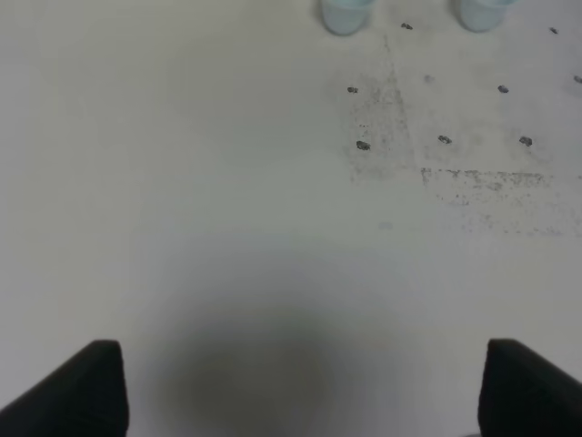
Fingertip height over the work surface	22 cm
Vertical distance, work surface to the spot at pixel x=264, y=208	0 cm
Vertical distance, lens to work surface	34 cm
